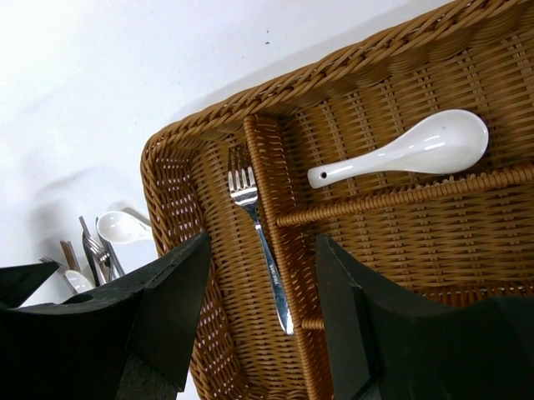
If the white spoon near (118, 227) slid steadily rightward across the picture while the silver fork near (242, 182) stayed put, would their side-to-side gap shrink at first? Yes.
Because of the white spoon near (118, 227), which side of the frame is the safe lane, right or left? Right.
